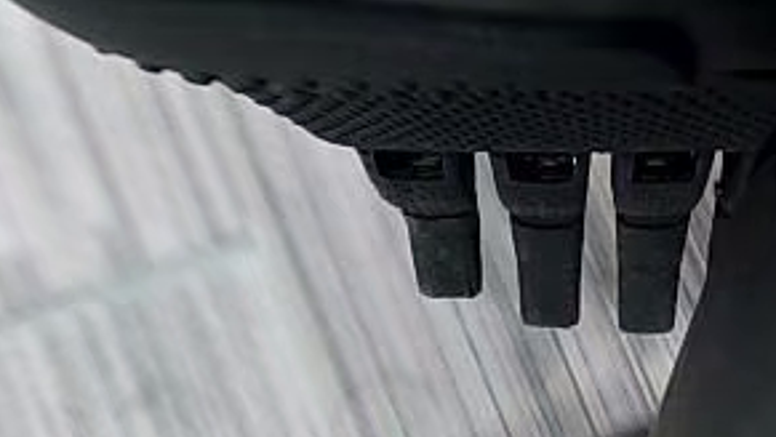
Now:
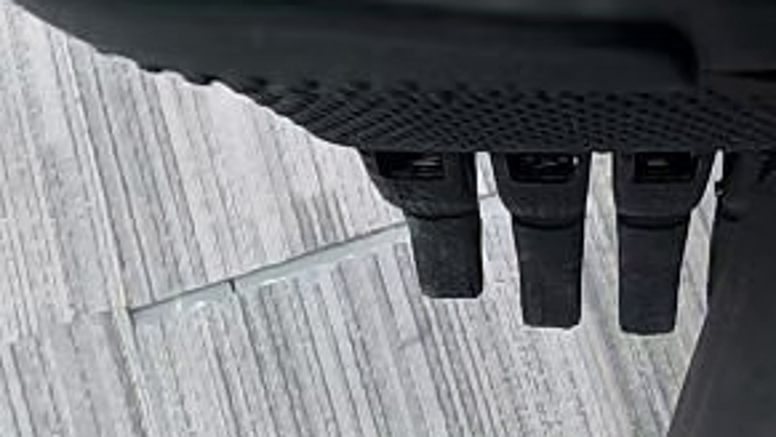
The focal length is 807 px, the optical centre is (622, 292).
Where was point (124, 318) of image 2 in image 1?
out of view
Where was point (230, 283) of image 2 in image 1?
out of view
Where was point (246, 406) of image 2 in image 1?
out of view
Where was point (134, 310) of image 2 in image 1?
out of view
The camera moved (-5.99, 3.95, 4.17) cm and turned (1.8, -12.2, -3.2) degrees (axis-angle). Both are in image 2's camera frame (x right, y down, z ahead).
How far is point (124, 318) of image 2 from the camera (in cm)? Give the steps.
Same point in image 1: out of view, so can't triangulate
Depth: about 58.6 cm
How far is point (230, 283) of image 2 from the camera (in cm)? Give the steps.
Same point in image 1: out of view, so can't triangulate
Depth: about 58.3 cm
